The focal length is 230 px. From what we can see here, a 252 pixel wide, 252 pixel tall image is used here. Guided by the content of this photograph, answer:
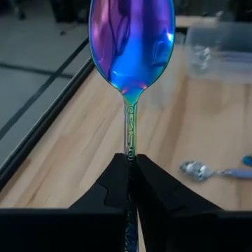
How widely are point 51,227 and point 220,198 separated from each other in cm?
37.8

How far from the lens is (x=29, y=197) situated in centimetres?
38.8

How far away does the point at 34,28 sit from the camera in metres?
2.93

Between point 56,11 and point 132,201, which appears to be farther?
point 56,11

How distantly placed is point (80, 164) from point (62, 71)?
75.72 inches

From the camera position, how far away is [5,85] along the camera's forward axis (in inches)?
83.26

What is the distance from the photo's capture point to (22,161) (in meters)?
0.44

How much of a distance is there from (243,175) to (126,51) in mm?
349

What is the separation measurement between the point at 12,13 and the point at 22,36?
3.058 feet

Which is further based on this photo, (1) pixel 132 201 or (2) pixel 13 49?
(2) pixel 13 49

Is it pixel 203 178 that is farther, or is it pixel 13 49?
pixel 13 49

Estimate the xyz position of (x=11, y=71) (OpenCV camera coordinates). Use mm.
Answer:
(-1179, -559, 2264)

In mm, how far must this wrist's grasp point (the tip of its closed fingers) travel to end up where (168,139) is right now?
348

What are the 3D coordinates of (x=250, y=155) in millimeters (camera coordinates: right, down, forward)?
(217, 52, 407)

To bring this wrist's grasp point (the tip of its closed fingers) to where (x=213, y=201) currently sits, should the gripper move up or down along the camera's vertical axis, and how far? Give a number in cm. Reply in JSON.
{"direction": "down", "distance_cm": 9.8}

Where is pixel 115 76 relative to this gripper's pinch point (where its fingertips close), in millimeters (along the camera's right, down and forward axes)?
(-9, -45, 3)

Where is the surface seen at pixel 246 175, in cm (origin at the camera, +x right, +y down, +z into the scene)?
(19.5, 8.0, 37.7)

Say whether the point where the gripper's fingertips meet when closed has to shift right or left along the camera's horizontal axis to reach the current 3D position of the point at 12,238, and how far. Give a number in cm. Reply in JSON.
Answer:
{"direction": "left", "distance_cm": 2.2}

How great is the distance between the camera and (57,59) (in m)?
2.34

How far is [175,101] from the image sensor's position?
1.706 feet

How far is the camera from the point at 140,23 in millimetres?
105

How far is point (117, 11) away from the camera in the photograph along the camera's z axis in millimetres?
106

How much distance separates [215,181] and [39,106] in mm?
1723

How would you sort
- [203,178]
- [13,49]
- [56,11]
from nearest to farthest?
1. [203,178]
2. [13,49]
3. [56,11]

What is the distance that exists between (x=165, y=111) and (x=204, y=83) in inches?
5.17

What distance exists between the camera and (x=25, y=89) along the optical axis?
79.98 inches

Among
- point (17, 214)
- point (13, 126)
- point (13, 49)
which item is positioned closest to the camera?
point (17, 214)
